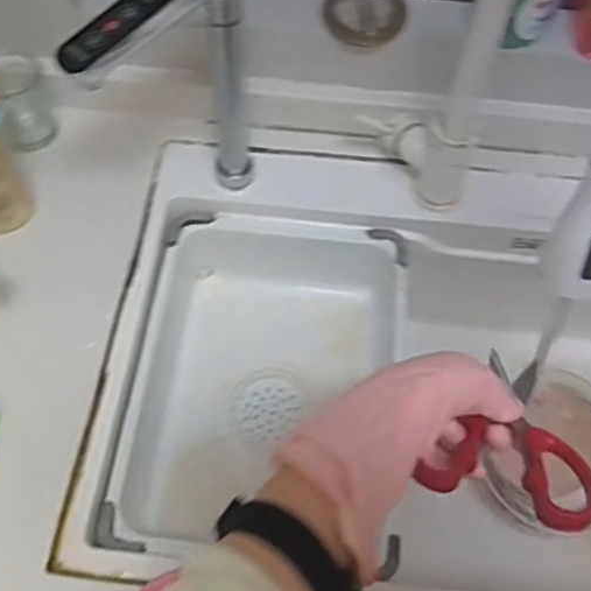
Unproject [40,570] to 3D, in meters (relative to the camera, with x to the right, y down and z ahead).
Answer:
(-0.199, 0.214, 0.576)

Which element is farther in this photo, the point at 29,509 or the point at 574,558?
the point at 574,558

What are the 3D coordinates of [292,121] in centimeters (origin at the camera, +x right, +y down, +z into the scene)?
(-0.4, -18.9, 79.0)

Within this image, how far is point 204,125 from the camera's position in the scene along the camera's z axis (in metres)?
0.790

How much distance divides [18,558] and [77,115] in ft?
1.493

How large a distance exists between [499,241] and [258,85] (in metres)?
0.307

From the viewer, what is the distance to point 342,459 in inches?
14.98

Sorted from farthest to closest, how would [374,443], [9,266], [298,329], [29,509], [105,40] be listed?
[298,329], [9,266], [29,509], [105,40], [374,443]

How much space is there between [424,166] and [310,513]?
46.0 centimetres

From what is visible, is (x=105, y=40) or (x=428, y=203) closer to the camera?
(x=105, y=40)

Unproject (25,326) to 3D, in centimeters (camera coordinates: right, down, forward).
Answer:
(-25.3, 2.9, 68.4)

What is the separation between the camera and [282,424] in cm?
77.9

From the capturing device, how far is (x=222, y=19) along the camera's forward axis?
1.961 ft

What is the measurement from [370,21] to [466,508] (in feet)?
1.715

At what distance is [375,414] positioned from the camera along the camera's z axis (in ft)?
1.325

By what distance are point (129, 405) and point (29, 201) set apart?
0.246 meters

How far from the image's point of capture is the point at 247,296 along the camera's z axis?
82.5 centimetres

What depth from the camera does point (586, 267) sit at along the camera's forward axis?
1.593ft

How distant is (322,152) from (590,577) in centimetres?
52.8

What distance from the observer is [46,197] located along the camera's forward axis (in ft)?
2.509

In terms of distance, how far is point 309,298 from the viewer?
2.704 ft

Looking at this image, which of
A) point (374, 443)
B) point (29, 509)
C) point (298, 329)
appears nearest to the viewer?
point (374, 443)

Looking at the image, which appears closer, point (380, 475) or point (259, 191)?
point (380, 475)
